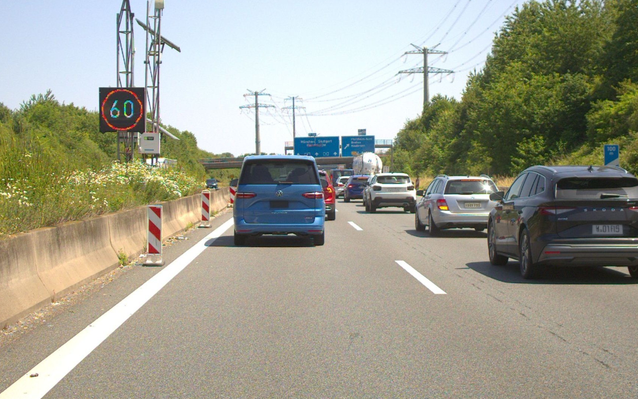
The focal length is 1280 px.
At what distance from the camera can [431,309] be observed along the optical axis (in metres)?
14.2

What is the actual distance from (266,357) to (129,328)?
7.84 ft

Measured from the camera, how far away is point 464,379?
9.43 m

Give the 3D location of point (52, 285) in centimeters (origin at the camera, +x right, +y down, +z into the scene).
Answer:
(-305, 98, 1459)

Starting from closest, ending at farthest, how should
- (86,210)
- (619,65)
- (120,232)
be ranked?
(86,210) → (120,232) → (619,65)

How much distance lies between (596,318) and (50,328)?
5592 millimetres

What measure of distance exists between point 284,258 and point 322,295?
656 cm

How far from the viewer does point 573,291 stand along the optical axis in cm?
1645

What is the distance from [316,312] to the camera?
13.8 m

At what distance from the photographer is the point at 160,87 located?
120 ft

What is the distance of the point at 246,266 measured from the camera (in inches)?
813

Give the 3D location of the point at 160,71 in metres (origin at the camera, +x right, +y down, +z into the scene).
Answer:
(-4.58, -3.67, 36.71)

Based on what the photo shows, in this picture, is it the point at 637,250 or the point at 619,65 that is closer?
the point at 637,250

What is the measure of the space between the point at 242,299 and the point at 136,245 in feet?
23.3

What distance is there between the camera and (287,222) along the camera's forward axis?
2572cm

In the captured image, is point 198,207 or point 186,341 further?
point 198,207

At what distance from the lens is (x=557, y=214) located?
17.2m

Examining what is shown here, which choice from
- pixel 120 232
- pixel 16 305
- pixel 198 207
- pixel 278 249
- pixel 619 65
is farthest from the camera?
pixel 619 65

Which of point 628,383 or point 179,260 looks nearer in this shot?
point 628,383

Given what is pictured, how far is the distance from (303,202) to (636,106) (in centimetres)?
4904

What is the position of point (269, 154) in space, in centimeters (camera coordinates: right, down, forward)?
(-103, -92, 2647)

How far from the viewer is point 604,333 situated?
477 inches

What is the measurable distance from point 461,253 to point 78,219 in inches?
335
